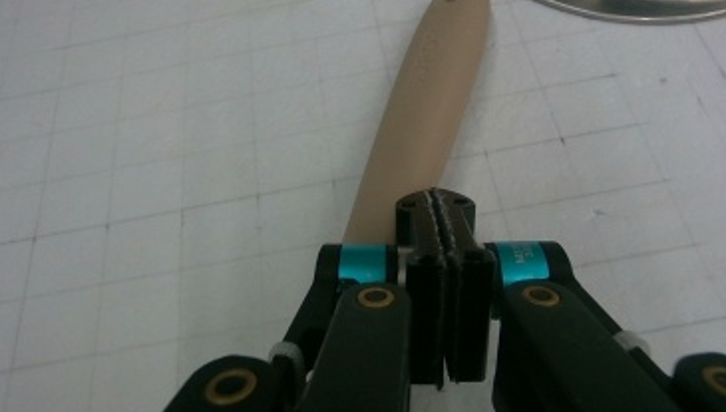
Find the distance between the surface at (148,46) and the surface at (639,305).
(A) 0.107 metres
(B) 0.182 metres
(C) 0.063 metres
(B) 0.182 metres
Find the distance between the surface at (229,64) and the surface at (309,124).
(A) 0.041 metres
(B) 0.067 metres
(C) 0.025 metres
(A) 0.041 metres
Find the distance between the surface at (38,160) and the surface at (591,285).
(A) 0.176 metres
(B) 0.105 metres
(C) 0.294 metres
(A) 0.176 metres
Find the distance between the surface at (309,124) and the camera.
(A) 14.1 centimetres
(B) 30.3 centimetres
(A) 14.1 centimetres
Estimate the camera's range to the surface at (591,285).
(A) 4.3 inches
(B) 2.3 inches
(A) 4.3 inches
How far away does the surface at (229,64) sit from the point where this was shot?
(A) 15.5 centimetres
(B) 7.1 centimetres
(A) 15.5 centimetres
